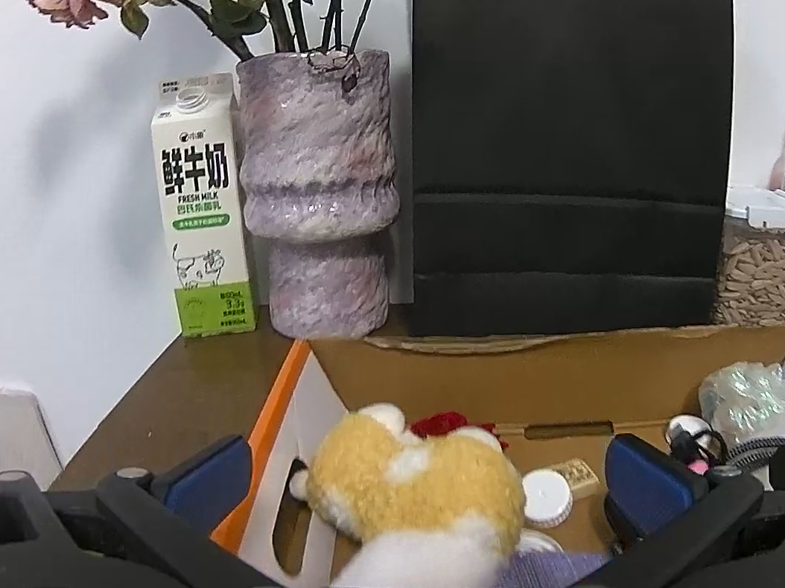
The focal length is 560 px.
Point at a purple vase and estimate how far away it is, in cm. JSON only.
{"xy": [316, 144], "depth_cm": 39.6}
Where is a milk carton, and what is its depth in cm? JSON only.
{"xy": [192, 120], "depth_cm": 42.0}
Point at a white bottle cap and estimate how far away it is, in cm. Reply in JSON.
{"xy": [547, 493], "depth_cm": 27.0}
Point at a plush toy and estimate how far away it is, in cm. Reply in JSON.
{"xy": [436, 510], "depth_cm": 19.6}
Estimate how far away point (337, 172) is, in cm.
40.6
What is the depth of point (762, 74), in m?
0.464
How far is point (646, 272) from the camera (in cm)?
43.3
